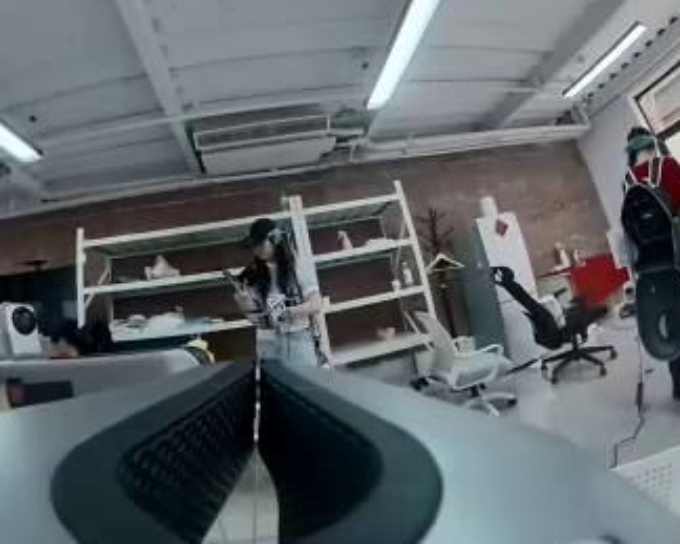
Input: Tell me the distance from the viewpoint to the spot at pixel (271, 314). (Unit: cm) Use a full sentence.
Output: The distance between the lens and the spot at pixel (271, 314) is 169 cm.
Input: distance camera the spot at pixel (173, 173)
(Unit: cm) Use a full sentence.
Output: The spot at pixel (173, 173) lies at roughly 315 cm from the camera.
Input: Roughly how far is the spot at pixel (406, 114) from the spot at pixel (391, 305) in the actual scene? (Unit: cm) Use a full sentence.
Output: The vector from the spot at pixel (406, 114) to the spot at pixel (391, 305) has a length of 215 cm.
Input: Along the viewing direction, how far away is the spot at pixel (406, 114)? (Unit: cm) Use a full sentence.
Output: The distance from the camera to the spot at pixel (406, 114) is 343 cm.
